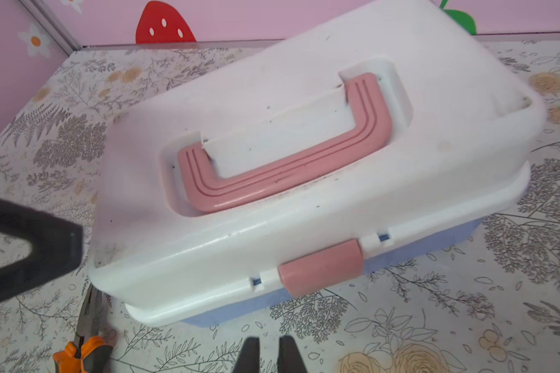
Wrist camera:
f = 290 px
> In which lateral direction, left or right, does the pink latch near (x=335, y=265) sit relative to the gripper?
right
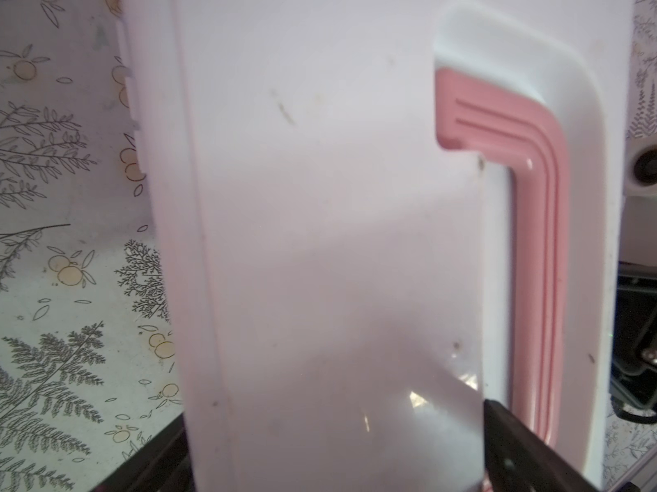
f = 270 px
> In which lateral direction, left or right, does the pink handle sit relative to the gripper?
right
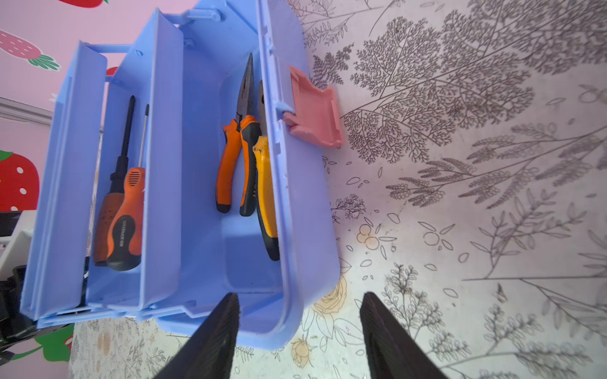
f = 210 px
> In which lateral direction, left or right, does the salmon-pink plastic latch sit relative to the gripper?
right
